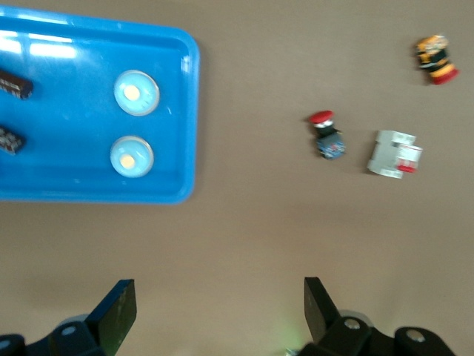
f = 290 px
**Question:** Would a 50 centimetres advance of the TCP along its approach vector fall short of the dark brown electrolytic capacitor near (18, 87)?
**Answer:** no

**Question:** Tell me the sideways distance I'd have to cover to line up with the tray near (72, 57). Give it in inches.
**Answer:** Something like 9.0 inches to the left.

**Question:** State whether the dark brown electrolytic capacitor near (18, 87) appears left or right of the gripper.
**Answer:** Easy: left.

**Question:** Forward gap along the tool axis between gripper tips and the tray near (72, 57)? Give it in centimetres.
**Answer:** It's 28.0 centimetres.

